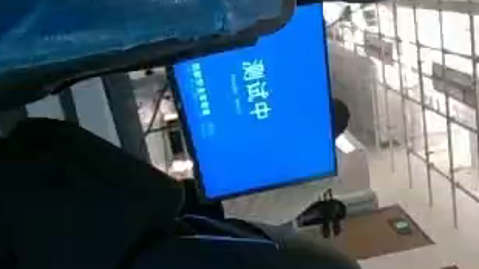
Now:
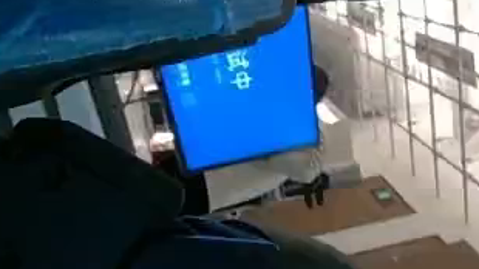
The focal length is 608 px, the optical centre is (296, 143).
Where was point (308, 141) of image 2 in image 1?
[325, 170]
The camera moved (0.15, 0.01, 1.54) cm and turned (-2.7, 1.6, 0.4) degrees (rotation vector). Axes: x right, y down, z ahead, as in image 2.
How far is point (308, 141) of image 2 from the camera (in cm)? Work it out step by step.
In image 1: (325, 170)
Lens distortion: small
Without the rotation = (325, 170) rotated by (2.7, -1.6, -0.4) degrees = (308, 141)
Disparity in x = 308 − 308 = 0 px, too small to triangulate
Depth ≈ 154.0 cm
